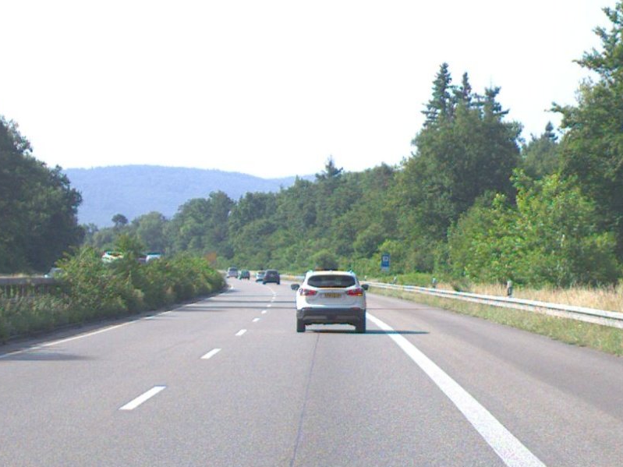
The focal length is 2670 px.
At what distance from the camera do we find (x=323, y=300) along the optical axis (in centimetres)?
6682

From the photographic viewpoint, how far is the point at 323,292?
220 feet

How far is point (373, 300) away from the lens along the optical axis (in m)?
66.8

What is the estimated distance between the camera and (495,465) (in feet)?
66.8
